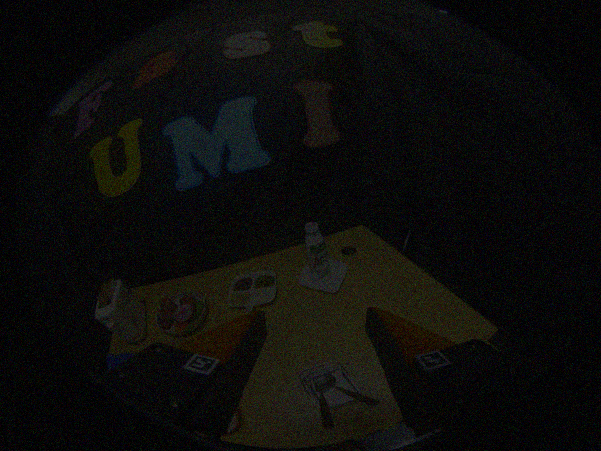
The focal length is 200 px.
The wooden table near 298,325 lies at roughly 0.46 meters from the camera.
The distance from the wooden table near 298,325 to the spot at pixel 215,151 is 0.68 meters.
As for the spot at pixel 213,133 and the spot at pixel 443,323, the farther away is the spot at pixel 213,133.
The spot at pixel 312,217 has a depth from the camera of 0.84 meters.
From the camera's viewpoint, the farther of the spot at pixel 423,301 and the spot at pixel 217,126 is the spot at pixel 217,126.
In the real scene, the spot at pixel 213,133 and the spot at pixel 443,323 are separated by 0.94 meters, point to point.
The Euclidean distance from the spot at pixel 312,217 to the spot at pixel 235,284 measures 0.43 meters.
